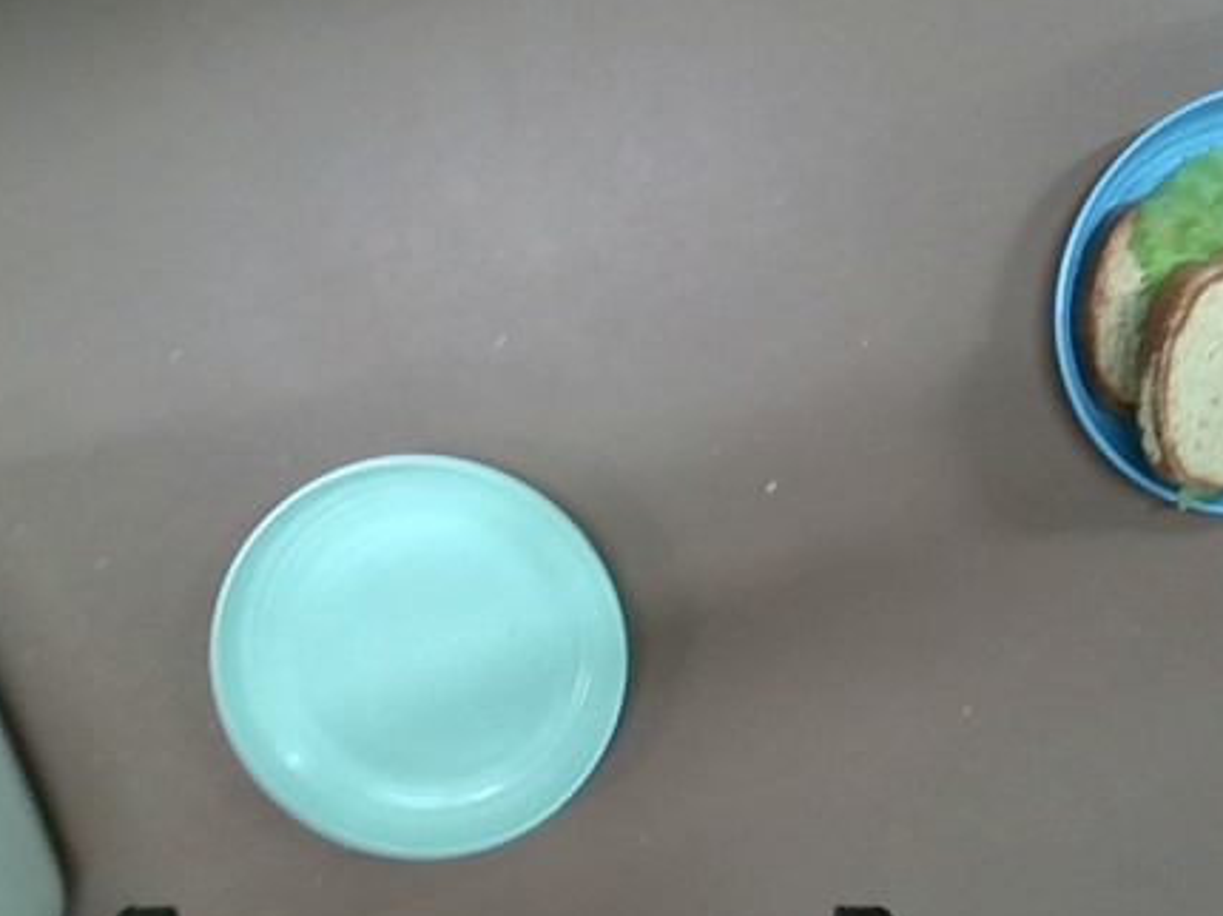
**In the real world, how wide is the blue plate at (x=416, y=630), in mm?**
Maybe 199 mm.

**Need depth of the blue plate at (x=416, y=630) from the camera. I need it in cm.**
Around 54.4 cm.

